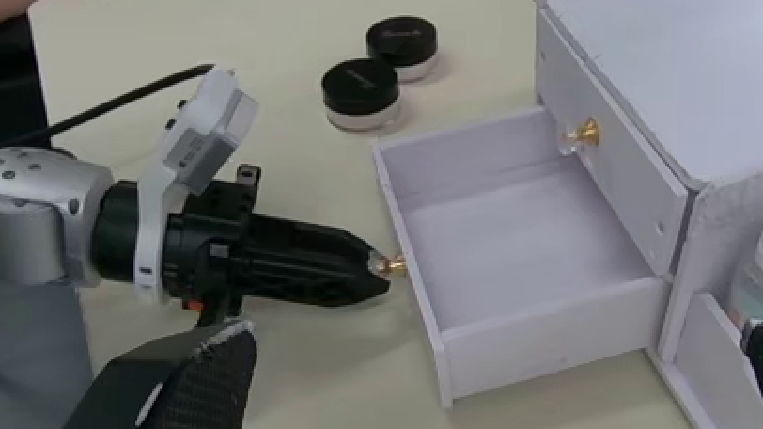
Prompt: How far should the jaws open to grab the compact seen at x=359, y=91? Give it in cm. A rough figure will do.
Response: 5 cm

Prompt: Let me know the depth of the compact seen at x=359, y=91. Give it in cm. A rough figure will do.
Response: 49 cm

